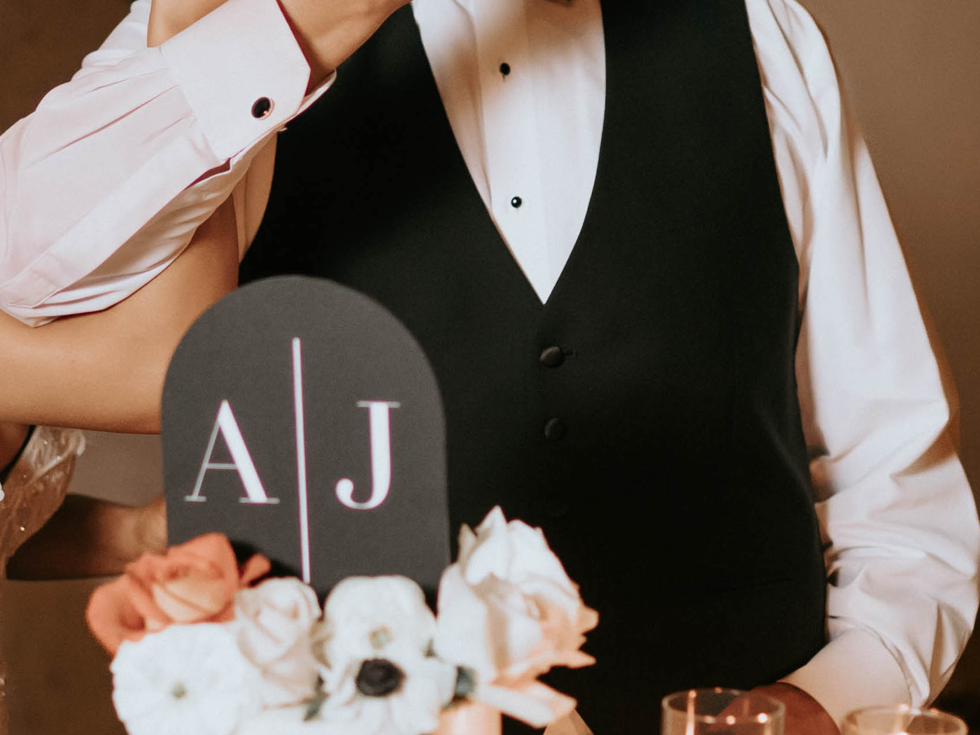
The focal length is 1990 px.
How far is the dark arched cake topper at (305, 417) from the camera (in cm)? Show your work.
Opposite edges: (321, 278), (323, 597)
Actual size ≈ 18.0 cm
Size in the image = √((323 - 321)² + (597 - 278)²) = 319 px
Distance = focal length · actual size / size in the image = 1990 · 18.0 / 319 = 112.3 cm
